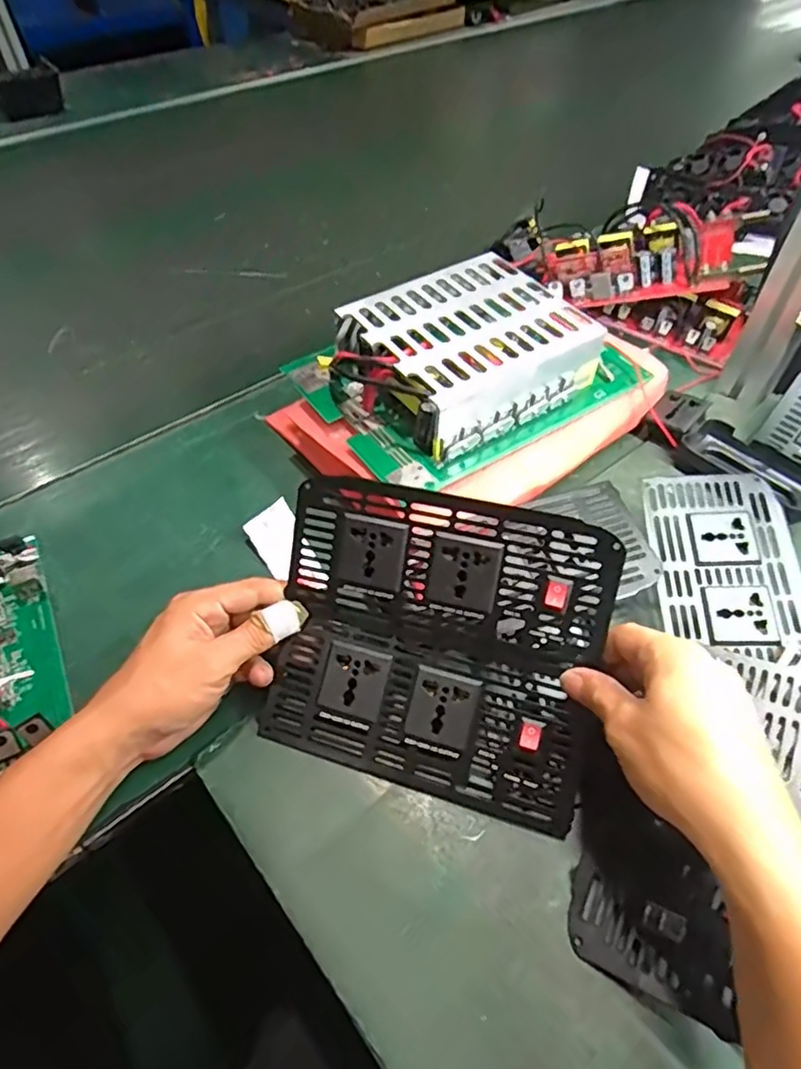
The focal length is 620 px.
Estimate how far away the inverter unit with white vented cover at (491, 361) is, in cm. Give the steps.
Opposite edges: (333, 312), (572, 470)
Physical size ≈ 23.2 cm
Size in pixels = √((572 − 333)² + (470 − 312)²) = 287 px
Depth = focal length × physical size ÷ size in pixels = 620 × 23.2 ÷ 287 = 50.1 cm
